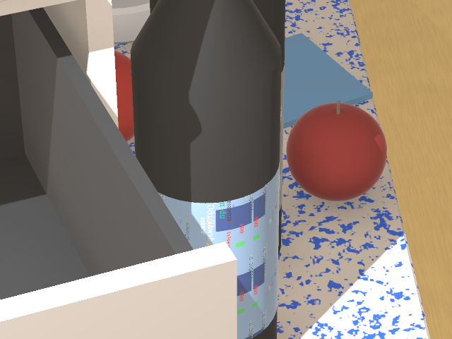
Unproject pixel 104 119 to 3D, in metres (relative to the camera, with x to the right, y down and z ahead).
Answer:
(-0.058, -0.024, 0.782)

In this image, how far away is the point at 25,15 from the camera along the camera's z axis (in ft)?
2.871

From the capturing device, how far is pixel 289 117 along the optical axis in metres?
1.302

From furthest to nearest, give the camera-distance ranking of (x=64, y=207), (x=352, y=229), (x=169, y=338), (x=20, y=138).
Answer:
1. (x=352, y=229)
2. (x=20, y=138)
3. (x=64, y=207)
4. (x=169, y=338)

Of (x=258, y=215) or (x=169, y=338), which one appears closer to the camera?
(x=169, y=338)

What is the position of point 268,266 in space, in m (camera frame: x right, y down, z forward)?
(0.027, 0.060, 1.022)

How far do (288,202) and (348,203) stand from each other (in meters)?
0.045

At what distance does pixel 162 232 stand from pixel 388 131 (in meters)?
2.120

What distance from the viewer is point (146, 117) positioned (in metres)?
0.950

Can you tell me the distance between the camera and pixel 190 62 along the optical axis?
91.9cm

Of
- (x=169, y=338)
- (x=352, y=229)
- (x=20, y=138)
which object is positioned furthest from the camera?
(x=352, y=229)

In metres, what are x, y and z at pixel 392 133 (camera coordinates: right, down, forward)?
(0.284, -0.061, 2.803)

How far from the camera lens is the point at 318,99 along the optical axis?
1.323 metres

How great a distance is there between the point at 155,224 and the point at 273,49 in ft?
0.819

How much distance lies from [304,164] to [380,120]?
1.662 m

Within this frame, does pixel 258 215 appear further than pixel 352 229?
No

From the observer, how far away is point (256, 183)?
97.2 centimetres

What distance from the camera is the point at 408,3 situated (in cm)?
315.5

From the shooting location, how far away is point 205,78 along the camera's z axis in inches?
36.20

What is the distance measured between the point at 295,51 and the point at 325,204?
204 millimetres

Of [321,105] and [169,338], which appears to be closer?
[169,338]

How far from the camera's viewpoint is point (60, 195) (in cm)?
89.6

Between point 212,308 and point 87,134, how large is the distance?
6.61 inches
